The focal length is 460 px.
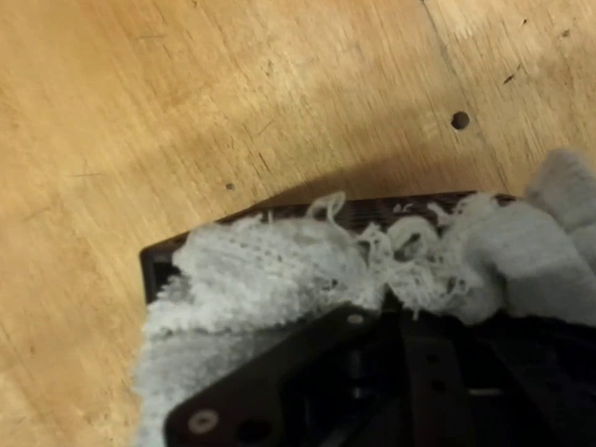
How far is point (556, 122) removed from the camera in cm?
23.8

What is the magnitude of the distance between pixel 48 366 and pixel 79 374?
20 millimetres

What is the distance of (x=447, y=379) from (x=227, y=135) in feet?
0.67

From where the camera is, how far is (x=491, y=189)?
248 mm

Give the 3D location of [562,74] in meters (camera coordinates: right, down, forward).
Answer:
(0.143, -0.081, 0.235)

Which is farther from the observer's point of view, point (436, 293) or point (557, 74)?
point (557, 74)

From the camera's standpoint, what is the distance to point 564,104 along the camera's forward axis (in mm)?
237

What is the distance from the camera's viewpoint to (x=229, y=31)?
0.834ft

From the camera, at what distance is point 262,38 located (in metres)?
0.25

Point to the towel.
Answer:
(262,274)

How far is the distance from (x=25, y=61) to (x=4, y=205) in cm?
8.3

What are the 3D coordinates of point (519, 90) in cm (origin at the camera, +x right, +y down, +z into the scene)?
(12.1, -7.2, 23.9)

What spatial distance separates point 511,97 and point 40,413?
13.31 inches

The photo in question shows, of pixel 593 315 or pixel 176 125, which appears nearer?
pixel 593 315

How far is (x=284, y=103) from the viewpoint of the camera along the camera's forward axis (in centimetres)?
25.6

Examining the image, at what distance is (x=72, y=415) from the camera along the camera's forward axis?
0.970 feet

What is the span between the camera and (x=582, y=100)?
23.5 centimetres

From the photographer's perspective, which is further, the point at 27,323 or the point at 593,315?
the point at 27,323
